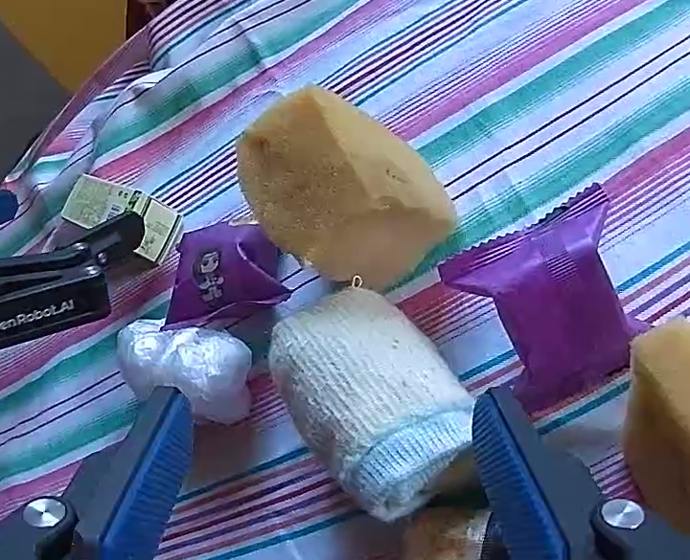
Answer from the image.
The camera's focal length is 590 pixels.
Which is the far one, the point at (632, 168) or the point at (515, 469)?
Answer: The point at (632, 168)
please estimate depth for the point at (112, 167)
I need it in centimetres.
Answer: Roughly 34.8 centimetres
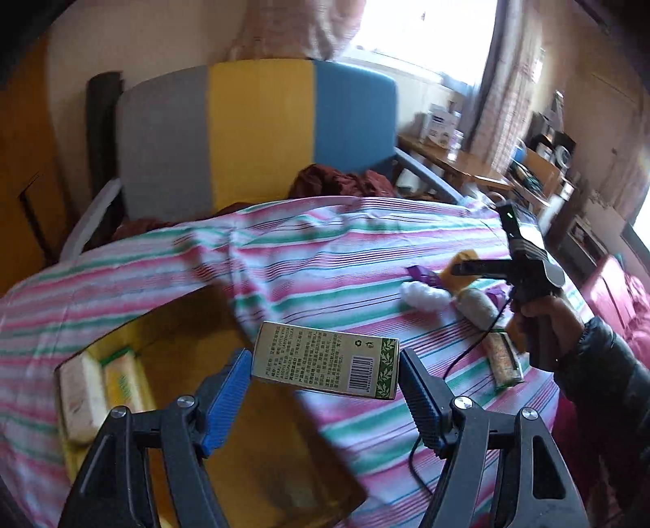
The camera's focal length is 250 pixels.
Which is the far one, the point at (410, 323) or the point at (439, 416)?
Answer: The point at (410, 323)
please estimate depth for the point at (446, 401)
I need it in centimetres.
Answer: Roughly 7.3 centimetres
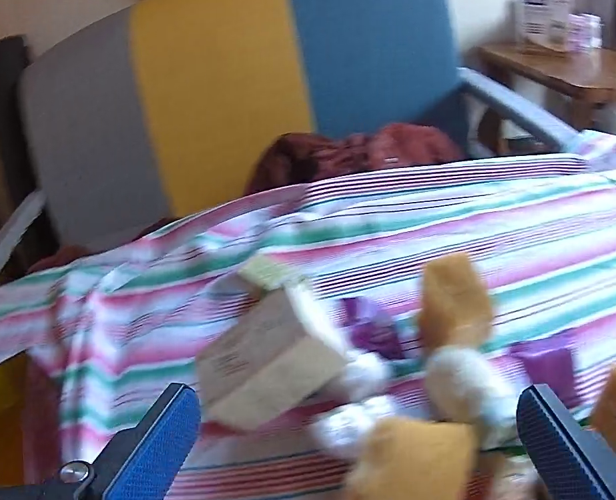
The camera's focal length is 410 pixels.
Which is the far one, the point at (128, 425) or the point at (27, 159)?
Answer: The point at (27, 159)
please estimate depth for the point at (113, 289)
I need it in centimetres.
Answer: Roughly 45.4 centimetres
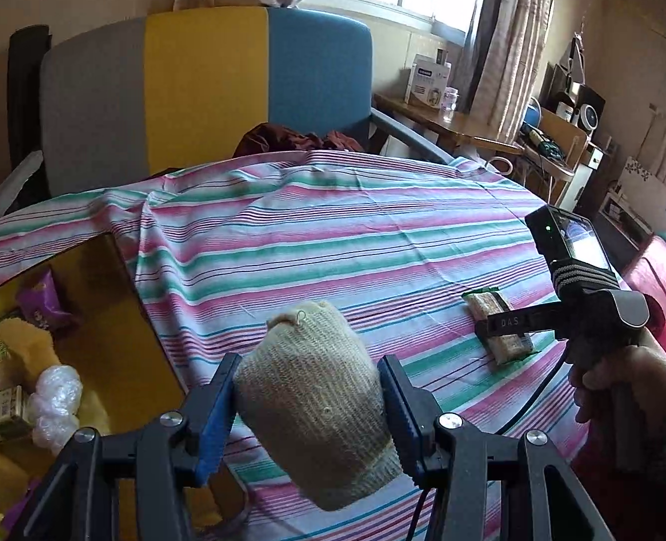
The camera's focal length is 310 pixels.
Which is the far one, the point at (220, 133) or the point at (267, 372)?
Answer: The point at (220, 133)
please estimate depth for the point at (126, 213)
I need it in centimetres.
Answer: Roughly 33.4 centimetres
